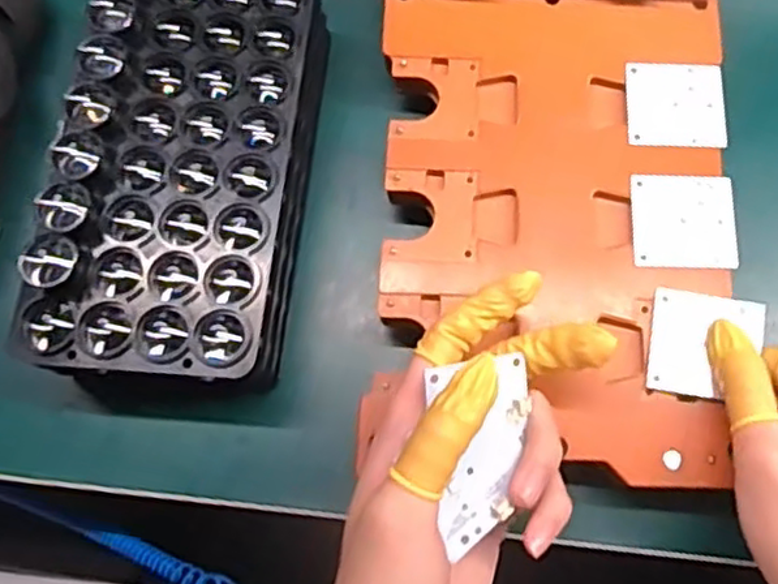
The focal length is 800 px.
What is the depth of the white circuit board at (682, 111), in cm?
39.2
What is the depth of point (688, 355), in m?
0.348
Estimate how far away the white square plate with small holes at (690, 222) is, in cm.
37.1
